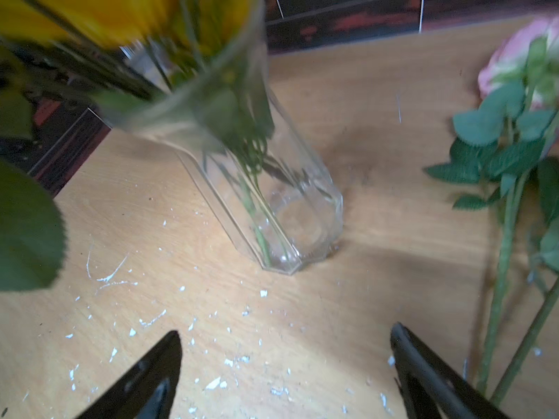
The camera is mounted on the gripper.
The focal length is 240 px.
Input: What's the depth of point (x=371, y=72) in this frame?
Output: 32.9 centimeters
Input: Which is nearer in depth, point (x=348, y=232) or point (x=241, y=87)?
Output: point (x=241, y=87)
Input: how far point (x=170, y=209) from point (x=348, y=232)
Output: 25.4 centimeters
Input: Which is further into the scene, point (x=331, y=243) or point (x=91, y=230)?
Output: point (x=91, y=230)
